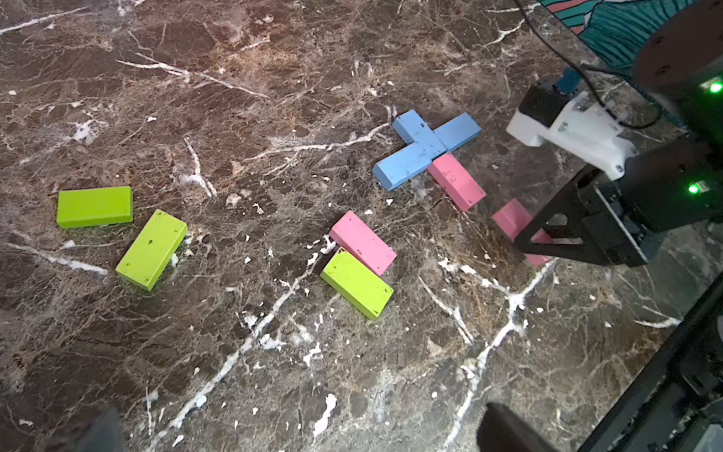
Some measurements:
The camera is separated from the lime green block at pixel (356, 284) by 13.2 in.
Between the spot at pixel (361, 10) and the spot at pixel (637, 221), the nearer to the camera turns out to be the spot at pixel (637, 221).
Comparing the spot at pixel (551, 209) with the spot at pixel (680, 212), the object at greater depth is the spot at pixel (551, 209).
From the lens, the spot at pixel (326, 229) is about 14.4 in away.
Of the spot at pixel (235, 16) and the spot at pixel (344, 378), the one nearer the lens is the spot at pixel (344, 378).
